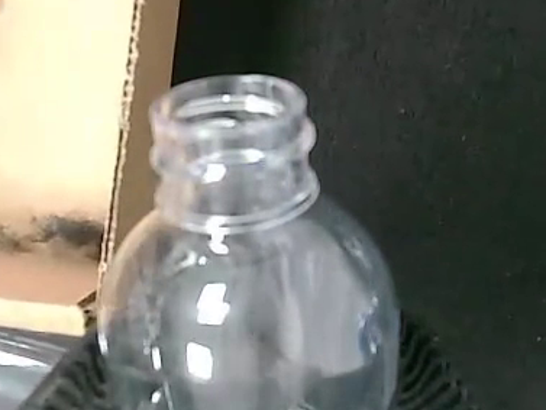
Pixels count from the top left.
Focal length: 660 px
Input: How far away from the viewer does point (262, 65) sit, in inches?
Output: 7.1 inches
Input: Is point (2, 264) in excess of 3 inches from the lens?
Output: yes
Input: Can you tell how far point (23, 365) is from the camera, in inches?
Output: 6.6 inches
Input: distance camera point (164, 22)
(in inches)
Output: 6.3 inches
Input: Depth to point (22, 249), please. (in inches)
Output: 7.1 inches
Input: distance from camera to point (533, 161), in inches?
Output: 7.0 inches
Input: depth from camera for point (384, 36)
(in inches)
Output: 7.0 inches
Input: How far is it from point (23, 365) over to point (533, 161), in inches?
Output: 5.7 inches
